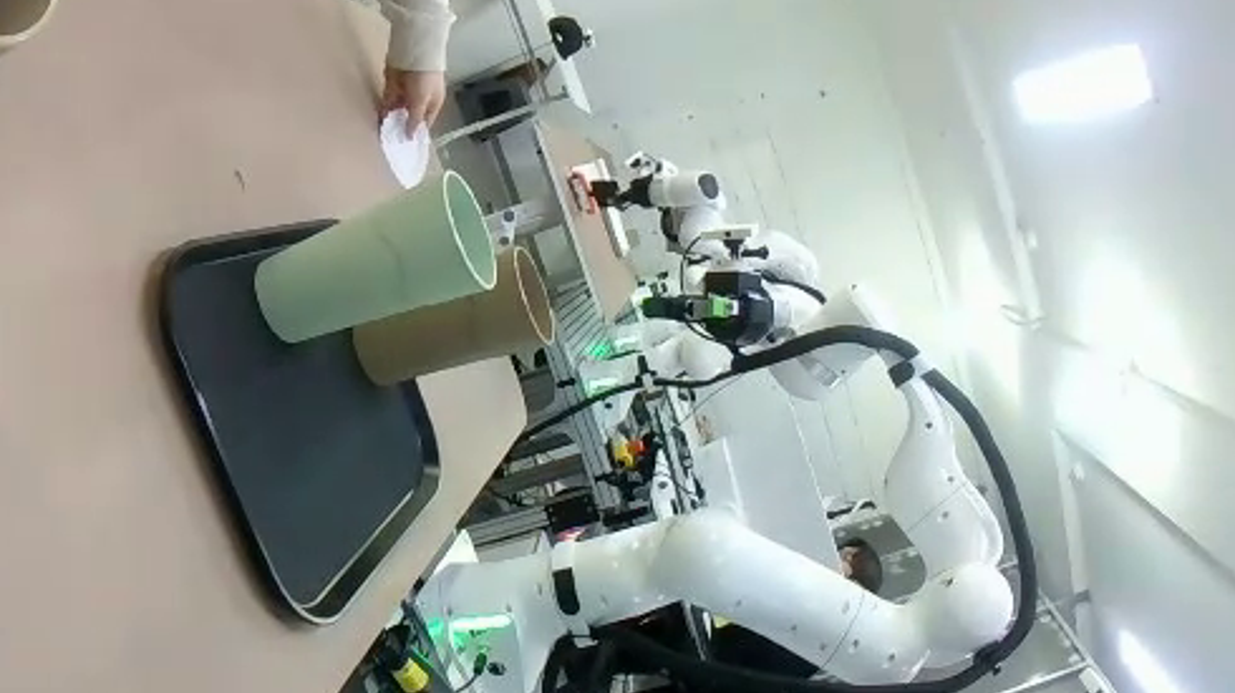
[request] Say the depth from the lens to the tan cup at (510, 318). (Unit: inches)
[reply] 28.2in.
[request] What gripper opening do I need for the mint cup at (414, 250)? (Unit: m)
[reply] I'd put it at 0.073m.
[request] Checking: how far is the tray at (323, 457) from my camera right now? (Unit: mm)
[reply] The camera is 663mm from the tray at (323, 457).
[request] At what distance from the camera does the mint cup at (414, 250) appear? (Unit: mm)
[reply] The depth is 583mm.
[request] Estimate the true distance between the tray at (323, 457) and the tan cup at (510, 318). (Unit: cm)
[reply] roughly 18.3cm
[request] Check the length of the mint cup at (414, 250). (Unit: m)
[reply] Roughly 0.169m.
